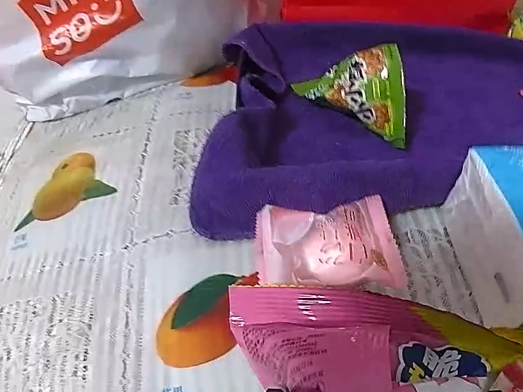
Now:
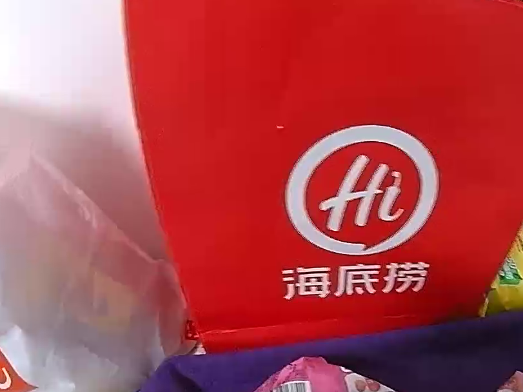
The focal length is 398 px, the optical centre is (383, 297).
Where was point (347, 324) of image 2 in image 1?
[402, 12]
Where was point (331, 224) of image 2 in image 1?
out of view
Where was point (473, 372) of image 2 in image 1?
[503, 73]
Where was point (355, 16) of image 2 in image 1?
out of view
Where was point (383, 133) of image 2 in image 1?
out of view
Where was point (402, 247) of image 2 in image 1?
out of view
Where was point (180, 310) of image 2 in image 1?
[261, 15]
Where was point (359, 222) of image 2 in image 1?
out of view
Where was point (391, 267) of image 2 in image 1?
out of view
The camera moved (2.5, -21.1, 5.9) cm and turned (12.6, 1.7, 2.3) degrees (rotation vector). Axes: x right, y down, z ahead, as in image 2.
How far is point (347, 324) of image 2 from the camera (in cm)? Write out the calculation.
Same point in image 1: (402, 12)
Lens distortion: too large to triangulate
Depth by eye ≈ 28.9 cm
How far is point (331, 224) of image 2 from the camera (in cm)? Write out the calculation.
Same point in image 1: out of view, so can't triangulate
Depth by eye ≈ 22.1 cm
